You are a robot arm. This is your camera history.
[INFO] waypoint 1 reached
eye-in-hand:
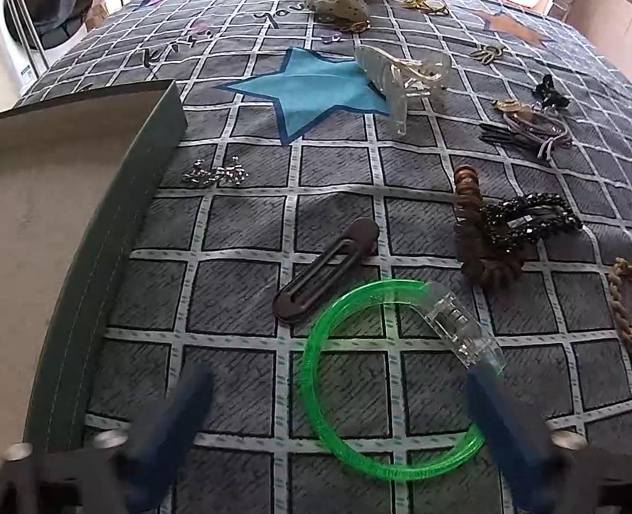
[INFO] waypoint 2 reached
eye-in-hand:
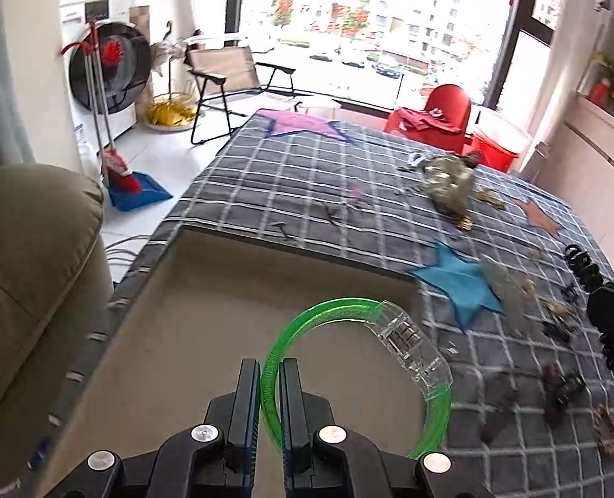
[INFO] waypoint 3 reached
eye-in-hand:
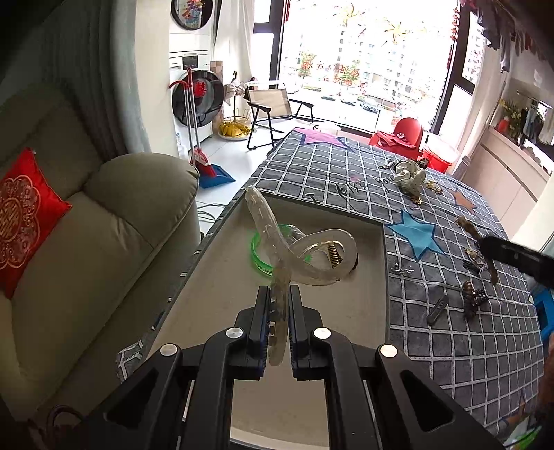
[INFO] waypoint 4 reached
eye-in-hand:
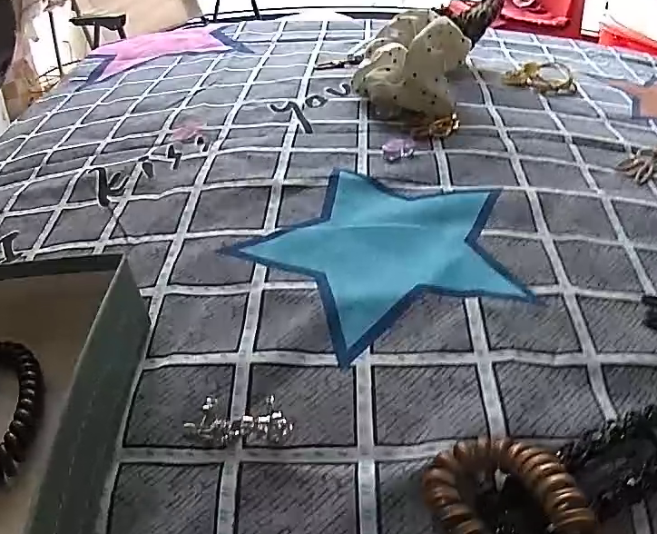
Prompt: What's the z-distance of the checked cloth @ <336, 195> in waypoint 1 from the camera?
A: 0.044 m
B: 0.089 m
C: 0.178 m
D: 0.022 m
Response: C

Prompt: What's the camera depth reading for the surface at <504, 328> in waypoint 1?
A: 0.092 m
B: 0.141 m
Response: B

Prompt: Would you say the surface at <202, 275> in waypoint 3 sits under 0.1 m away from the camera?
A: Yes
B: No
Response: B

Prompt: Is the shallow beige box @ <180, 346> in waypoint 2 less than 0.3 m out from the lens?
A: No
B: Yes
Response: B

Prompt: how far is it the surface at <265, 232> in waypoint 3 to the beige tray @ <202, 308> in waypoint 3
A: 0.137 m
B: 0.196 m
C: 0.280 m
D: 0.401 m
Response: A

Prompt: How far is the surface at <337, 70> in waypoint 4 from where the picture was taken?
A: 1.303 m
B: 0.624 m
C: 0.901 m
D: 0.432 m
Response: D

